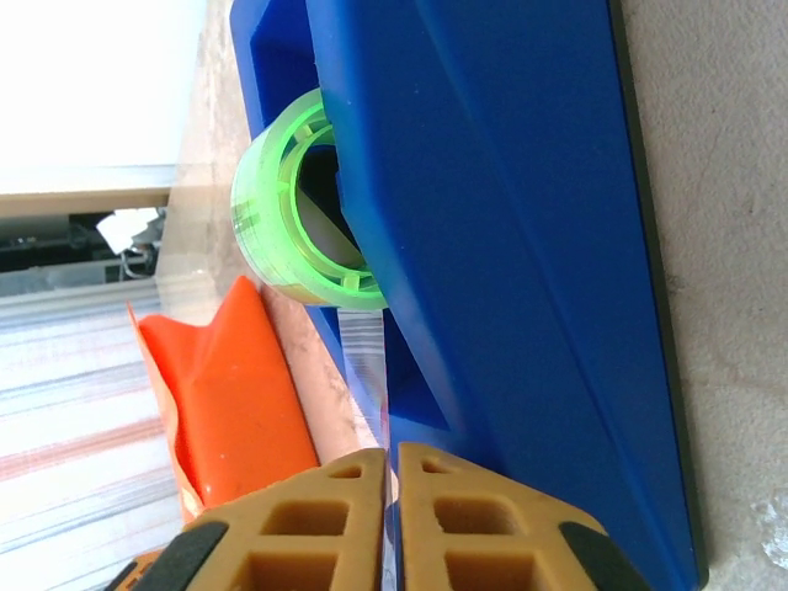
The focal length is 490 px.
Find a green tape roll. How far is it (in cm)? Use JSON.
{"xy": [280, 251], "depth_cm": 8.3}
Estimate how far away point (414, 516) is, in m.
0.065
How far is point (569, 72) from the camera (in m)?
0.090
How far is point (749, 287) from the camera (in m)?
0.092
